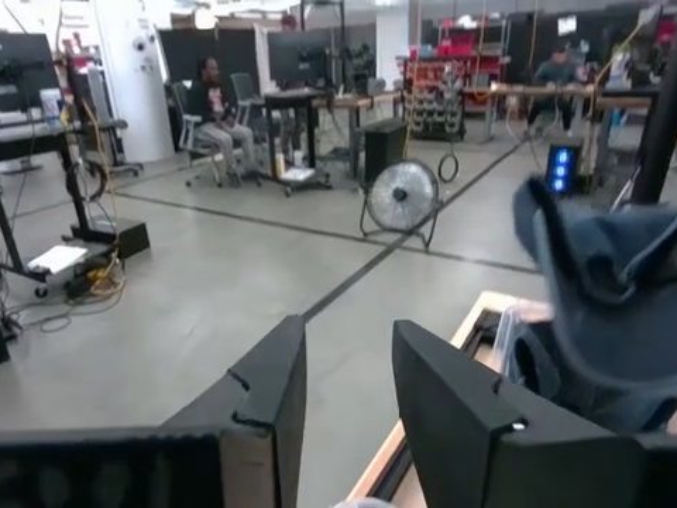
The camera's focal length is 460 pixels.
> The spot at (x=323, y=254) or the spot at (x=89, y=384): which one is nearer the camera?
spot at (x=89, y=384)
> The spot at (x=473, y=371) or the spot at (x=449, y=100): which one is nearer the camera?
spot at (x=473, y=371)
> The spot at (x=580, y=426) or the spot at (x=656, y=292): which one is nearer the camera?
spot at (x=580, y=426)
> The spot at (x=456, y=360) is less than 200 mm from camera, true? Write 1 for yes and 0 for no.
1
